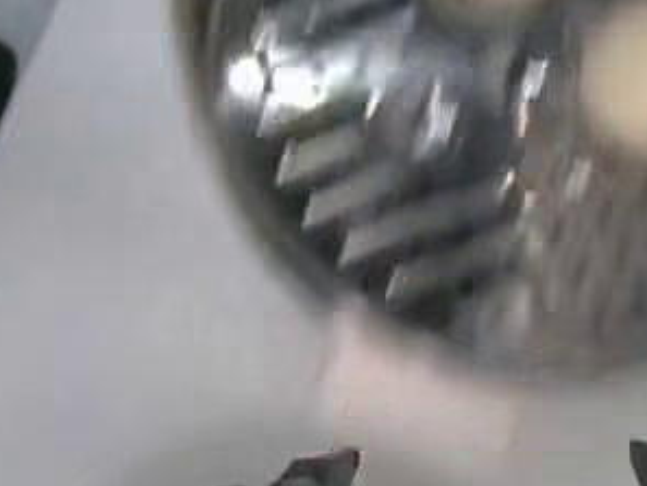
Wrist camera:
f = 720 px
Comparing how far the surface at column 526, row 458 and the steamer at column 517, row 114 are from the camera, the nearer is the steamer at column 517, row 114.
The image puts the surface at column 142, row 406 at a depth of 477 mm.
The surface at column 99, row 134 lies at roughly 505 mm from the camera.
Of the surface at column 458, row 282 and the surface at column 83, row 415, nearest the camera position is the surface at column 458, row 282.
The Euclidean distance from the steamer at column 517, row 114 to the surface at column 83, row 415 measures 323 mm.
Seen from the camera, the surface at column 571, row 419 lies at a depth of 471 mm.
Measured from the camera, the surface at column 186, row 375 is 480 mm away.
